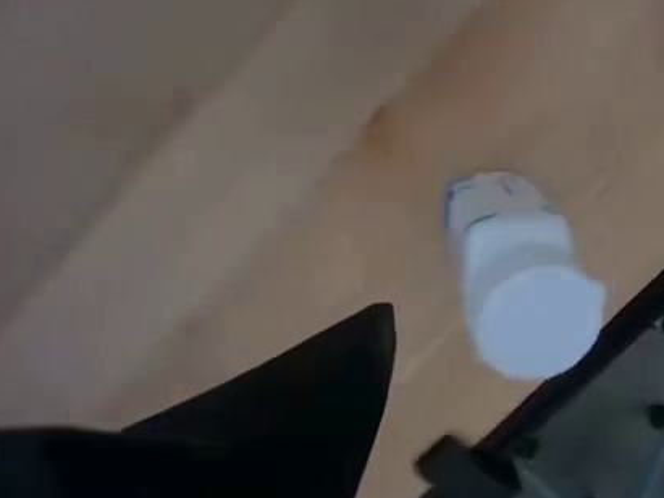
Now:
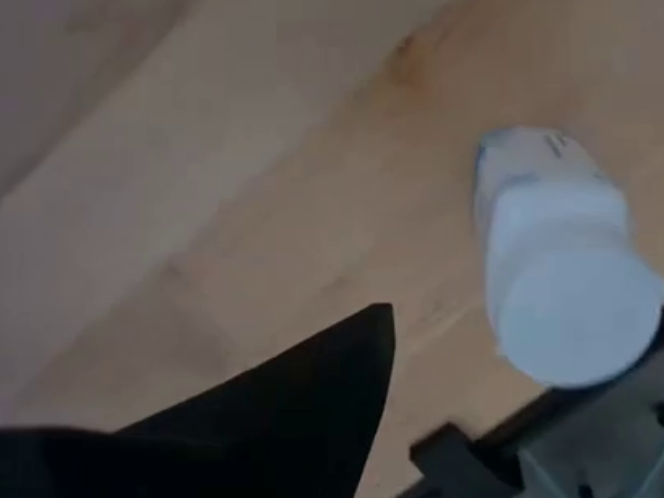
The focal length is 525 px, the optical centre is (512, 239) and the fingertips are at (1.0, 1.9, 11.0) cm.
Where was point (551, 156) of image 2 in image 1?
[506, 196]
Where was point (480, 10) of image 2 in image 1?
[437, 79]
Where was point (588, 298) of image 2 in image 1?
[545, 307]
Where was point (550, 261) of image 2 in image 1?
[512, 280]
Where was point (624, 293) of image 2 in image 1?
[572, 300]
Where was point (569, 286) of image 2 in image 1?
[529, 299]
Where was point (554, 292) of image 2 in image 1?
[518, 304]
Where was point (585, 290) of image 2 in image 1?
[542, 300]
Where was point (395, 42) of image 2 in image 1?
[370, 111]
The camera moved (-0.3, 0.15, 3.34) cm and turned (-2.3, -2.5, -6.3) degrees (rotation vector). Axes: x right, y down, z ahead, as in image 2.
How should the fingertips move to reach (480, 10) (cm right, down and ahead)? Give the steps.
Same point in image 1: (437, 79)
Lens distortion: small
With the camera's turn undone = (437, 79) rotated by (2.3, 2.5, 6.3) degrees = (479, 50)
Disparity in y = 50 − 10 = 40 px
Pixels from centre = 50 − 239 = -189 px
Depth = (focal length × move down − pixels from centre × move ahead) ÷ disparity = (525 × 0.15 − (-189) × 3.34) ÷ 40 = (78.75 − (-631.26)) ÷ 40 = 710.01 ÷ 40 = 17.8 cm
Right of the camera = (x − centre x) × depth ÷ focal length = (480 − 512) × 17.8 ÷ 525 = -1.1 cm
Down from the camera = (y − centre y) × depth ÷ focal length = (10 − 239) × 17.8 ÷ 525 = -7.8 cm
Offset = (right, down, depth) − fingertips = (-1.1, -7.8, 17.8) − (1.0, 1.9, 11.0) = (-2.1, -9.7, 6.8) cm
Between the fingers? no
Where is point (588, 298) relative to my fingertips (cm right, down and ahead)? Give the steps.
Same point in image 1: (545, 307)
Lens distortion: small
With the camera's turn undone = (545, 307) rotated by (2.3, 2.5, 6.3) degrees = (561, 290)
Disparity in x = 561 − 588 = -27 px
Pixels from centre = 561 − 512 = 49 px
Depth = (focal length × move right − pixels from centre × move ahead) ÷ disparity = (525 × (-0.3) − 49 × 3.34) ÷ (-27) = (-157.5 − 163.66) ÷ (-27) = -321.16 ÷ (-27) = 11.9 cm
Right of the camera = (x − centre x) × depth ÷ focal length = (588 − 512) × 11.9 ÷ 525 = 1.7 cm
Down from the camera = (y − centre y) × depth ÷ focal length = (298 − 239) × 11.9 ÷ 525 = 1.3 cm
Offset = (right, down, depth) − fingertips = (1.7, 1.3, 11.9) − (1.0, 1.9, 11.0) = (0.7, -0.6, 0.9) cm
Between the fingers? maybe
